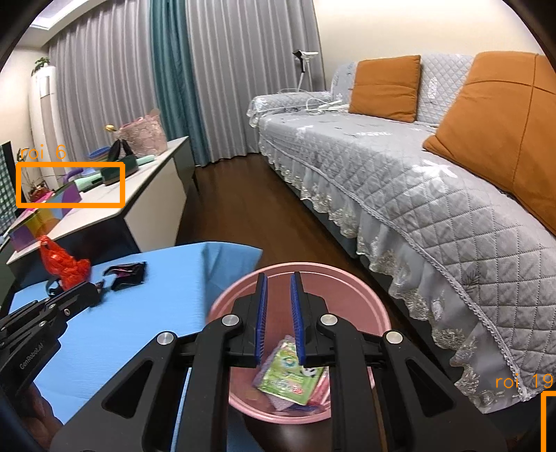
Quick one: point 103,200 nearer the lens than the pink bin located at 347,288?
no
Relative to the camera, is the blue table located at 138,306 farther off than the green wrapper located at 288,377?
no
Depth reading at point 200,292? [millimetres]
279 mm
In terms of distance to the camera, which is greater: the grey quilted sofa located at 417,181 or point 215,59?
point 215,59
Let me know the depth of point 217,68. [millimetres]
1587 mm
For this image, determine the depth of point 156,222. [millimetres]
512 mm
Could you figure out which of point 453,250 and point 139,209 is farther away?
point 139,209
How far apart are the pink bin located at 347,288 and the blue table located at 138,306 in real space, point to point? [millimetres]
326 mm
